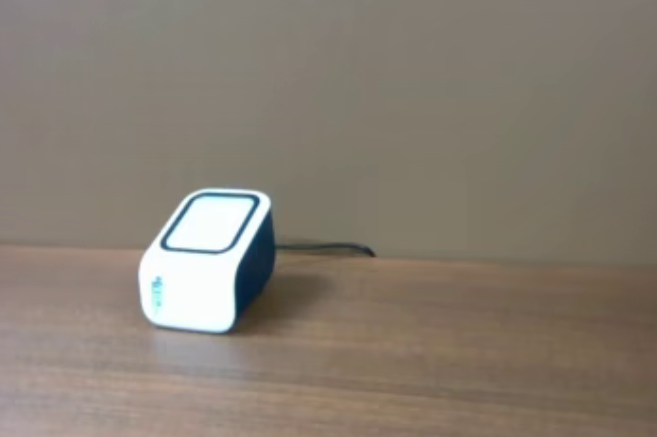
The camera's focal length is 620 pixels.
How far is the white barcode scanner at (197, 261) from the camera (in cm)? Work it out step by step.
Actual span ≈ 11.2 cm
Edges: (141, 261), (273, 261)
Span in pixels = 273 - 141 = 132 px
Depth = focal length * actual span / span in pixels = 620 * 11.2 / 132 = 52.6 cm
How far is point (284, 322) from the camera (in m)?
0.525
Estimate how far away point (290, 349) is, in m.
0.487
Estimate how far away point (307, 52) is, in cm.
56.4
